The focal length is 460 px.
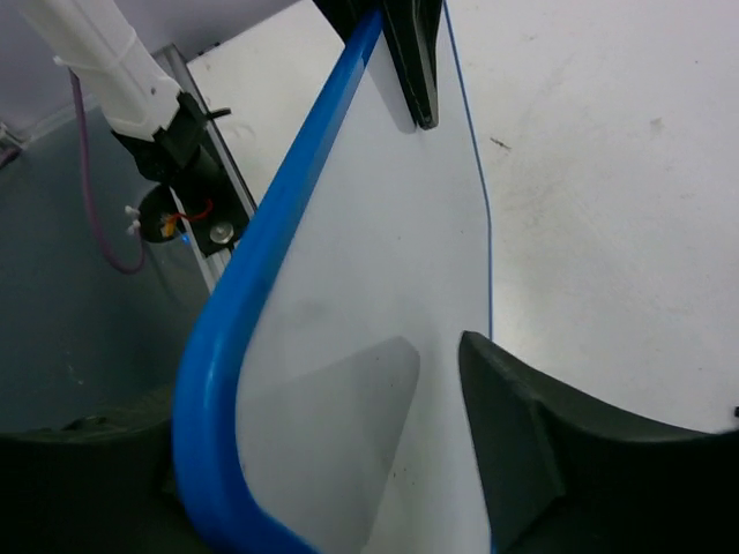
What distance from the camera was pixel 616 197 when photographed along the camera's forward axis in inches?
18.91

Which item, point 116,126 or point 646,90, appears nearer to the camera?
point 116,126

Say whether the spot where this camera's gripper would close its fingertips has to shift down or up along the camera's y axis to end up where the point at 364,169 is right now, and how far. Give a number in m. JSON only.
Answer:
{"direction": "up", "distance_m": 0.044}

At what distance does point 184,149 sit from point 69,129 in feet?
1.15

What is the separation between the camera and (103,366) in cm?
52.4

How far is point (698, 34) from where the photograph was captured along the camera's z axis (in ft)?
1.76

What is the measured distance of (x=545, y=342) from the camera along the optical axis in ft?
1.44

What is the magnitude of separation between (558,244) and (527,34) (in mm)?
304

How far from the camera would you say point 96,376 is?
0.52 metres

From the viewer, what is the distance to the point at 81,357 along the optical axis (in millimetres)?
535

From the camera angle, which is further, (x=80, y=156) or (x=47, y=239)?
(x=80, y=156)

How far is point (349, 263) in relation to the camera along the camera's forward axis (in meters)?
0.10

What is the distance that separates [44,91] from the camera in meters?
0.67

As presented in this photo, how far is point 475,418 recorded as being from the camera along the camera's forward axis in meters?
0.12

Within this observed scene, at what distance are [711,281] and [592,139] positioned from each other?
194 millimetres

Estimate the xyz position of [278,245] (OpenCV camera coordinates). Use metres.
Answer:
(-0.014, -0.005, 0.072)

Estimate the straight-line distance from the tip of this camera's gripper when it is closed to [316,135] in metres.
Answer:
0.08

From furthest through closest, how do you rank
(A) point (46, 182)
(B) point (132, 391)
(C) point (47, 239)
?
(A) point (46, 182)
(C) point (47, 239)
(B) point (132, 391)

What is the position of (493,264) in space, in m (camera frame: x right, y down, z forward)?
(0.133, -0.011, 0.479)

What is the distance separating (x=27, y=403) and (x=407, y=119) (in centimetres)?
59.0

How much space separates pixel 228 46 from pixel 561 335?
2.052ft

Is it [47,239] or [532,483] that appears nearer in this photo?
[532,483]

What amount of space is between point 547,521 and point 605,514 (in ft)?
0.06

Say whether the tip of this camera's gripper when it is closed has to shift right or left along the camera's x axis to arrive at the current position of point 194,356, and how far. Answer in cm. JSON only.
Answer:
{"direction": "left", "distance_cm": 2.0}

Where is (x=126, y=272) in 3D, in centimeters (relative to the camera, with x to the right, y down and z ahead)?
(-30.1, -0.3, 56.5)

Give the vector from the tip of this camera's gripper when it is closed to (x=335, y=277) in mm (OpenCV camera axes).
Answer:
(-3, -18, -60)

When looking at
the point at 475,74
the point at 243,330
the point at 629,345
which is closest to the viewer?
the point at 243,330
